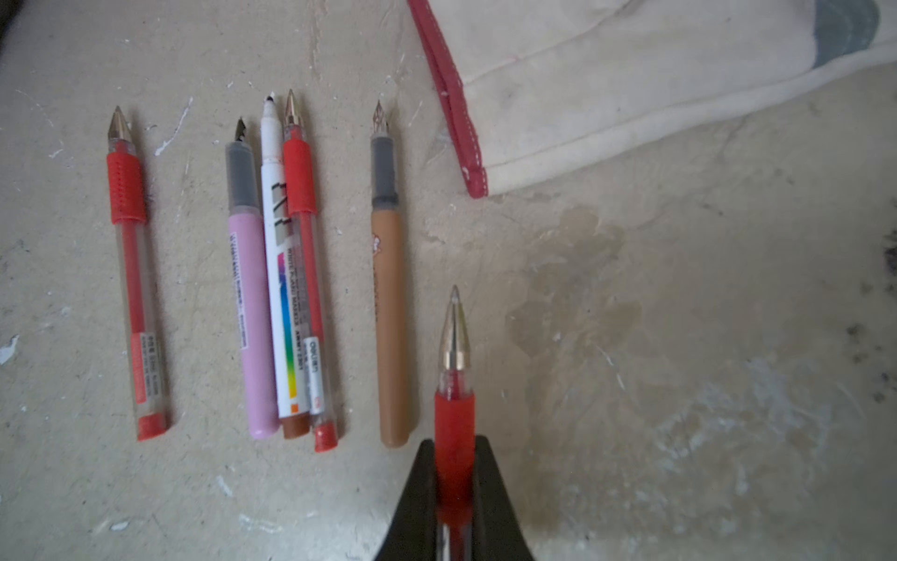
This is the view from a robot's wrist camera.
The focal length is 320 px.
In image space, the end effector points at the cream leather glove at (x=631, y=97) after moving up.
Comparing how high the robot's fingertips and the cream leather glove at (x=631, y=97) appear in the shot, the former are lower.
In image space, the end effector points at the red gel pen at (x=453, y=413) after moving up.
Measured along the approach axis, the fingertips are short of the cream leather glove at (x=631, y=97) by 67 millimeters.
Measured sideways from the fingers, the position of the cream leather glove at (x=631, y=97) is 68 millimeters right.
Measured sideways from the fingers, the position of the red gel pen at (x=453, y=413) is 2 millimeters right.
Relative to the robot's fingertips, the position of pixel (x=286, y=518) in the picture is lower.
